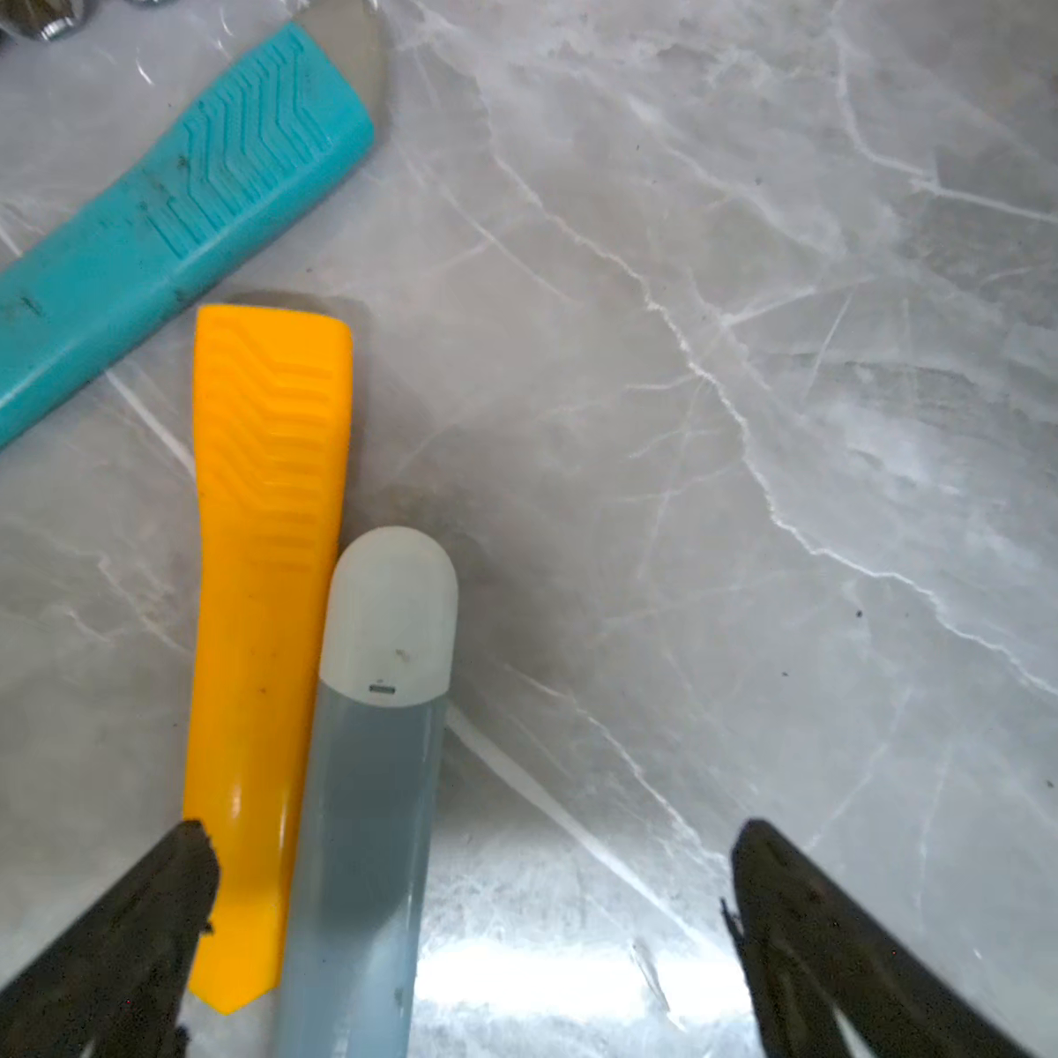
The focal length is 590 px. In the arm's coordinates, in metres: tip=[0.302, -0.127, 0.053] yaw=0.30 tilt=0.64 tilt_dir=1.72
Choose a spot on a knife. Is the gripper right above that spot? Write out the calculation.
Knife: pixel (361, 826)
Where the gripper would land: (451, 788)
Offset right in the picture ≈ -0.020 m
Offset up in the picture ≈ -0.002 m
Picture right, in the arm's axes = (cos(yaw), sin(yaw)) = (cos(0.30), sin(0.30)) = (0.955, 0.296)
Picture up, in the arm's axes = (-sin(yaw), cos(yaw)) = (-0.296, 0.955)
Move = offset right × picture right + offset up × picture up = -0.020 × (0.955, 0.296) + (-0.002) × (-0.296, 0.955) = (-0.019, -0.008) m
New position = tip + move = (0.302, -0.127) + (-0.019, -0.008) = (0.283, -0.135) m
Distance to move = √((-0.019)² + (-0.008)²) = 0.021 m
Lined up (within 0.02 m)? 0.021 ≥ 0.02, so no
